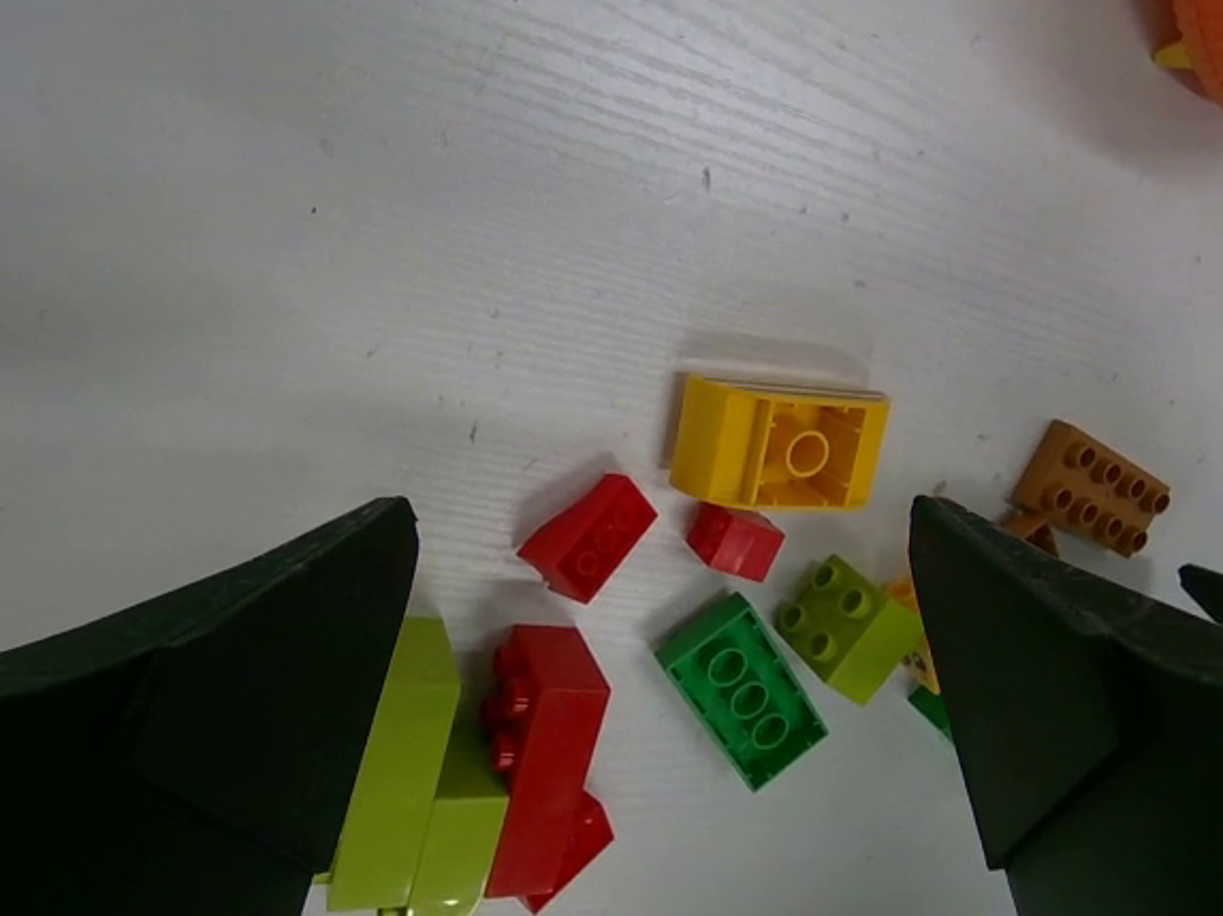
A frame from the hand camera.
With a horizontal ruler's zero at the left edge of the photo, which has the larger reading, the green brick at 722,658 or the brown lego at 1078,481? Return JSON.
Answer:
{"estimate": "the brown lego"}
Scanning the photo from top to bottom, which of the green brick at 722,658 or the brown lego at 1078,481 would you reach last? Return JSON.
Answer:
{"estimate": "the green brick"}
Shifting the brown lego at 1078,481 which way, right or left in the camera view, would widen the horizontal gap between it and the green brick at 722,658? Return JSON.
Answer:
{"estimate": "right"}
